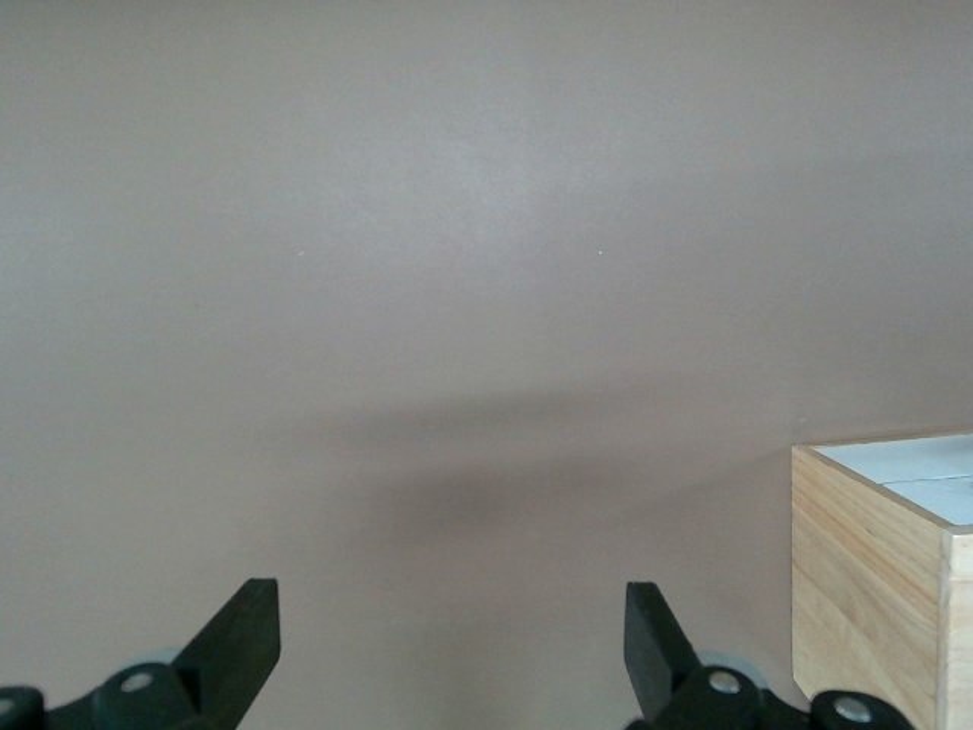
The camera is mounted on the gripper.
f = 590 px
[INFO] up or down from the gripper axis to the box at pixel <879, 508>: Down.
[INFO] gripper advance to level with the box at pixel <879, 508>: 27.8 centimeters.
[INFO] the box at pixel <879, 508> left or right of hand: Right.
